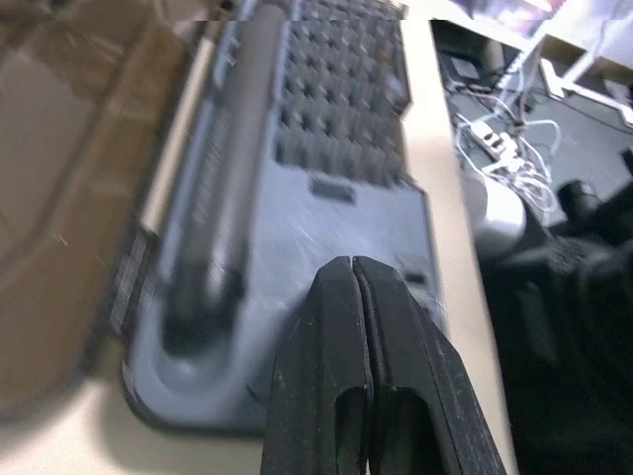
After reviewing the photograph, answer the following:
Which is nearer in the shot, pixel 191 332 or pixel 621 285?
pixel 191 332

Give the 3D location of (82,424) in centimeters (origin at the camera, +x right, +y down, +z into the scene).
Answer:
(-5.3, 4.2, 8.7)

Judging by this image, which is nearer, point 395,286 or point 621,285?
point 395,286

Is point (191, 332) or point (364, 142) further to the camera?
point (364, 142)

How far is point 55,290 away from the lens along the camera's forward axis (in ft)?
0.304

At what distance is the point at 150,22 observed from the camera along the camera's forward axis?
15.5 centimetres

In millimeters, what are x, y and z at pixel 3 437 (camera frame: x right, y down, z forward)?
(-67, 43, 82)

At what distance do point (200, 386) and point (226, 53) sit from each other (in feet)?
0.386

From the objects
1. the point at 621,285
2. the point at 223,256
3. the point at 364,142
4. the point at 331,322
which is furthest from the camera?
the point at 621,285

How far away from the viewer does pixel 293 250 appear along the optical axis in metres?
0.108

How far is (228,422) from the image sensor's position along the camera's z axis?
83mm

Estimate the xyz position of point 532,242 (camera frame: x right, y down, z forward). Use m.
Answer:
(0.178, 0.004, 0.318)

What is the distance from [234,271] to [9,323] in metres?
0.052

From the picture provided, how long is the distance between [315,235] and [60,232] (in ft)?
0.222

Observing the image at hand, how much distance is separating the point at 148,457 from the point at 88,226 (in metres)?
0.060

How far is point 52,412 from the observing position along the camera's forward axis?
0.281 ft

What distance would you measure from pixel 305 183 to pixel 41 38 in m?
0.107

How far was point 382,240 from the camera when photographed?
11.9 centimetres

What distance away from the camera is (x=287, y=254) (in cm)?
10.6

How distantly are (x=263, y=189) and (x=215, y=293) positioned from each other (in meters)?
0.039

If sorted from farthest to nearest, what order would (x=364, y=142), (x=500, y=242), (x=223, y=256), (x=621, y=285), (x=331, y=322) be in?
(x=500, y=242) → (x=621, y=285) → (x=364, y=142) → (x=223, y=256) → (x=331, y=322)

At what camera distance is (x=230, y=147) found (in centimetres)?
11.5

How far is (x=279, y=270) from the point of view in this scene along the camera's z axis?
10.3cm
